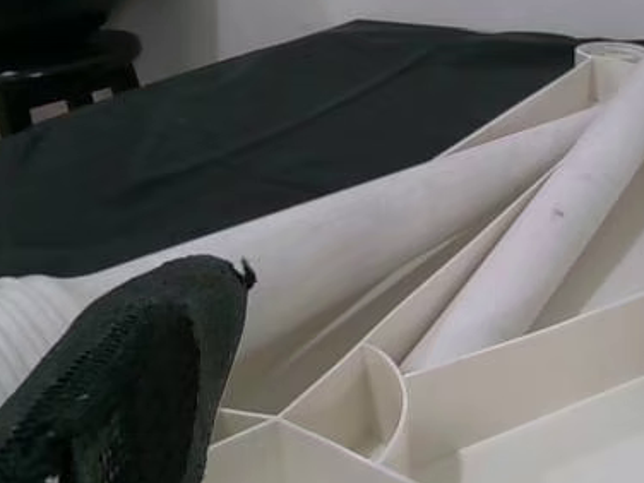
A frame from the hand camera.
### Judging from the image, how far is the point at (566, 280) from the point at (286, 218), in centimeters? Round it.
My estimate is 10 cm.

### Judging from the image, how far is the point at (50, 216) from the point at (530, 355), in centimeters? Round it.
My estimate is 26 cm.

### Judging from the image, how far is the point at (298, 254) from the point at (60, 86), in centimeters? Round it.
My estimate is 76 cm.

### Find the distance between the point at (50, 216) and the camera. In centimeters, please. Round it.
It's roughly 36 cm from the lens.

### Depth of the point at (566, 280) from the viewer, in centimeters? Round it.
Close to 24 cm.

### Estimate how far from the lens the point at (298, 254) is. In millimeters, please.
It's 208 mm away.

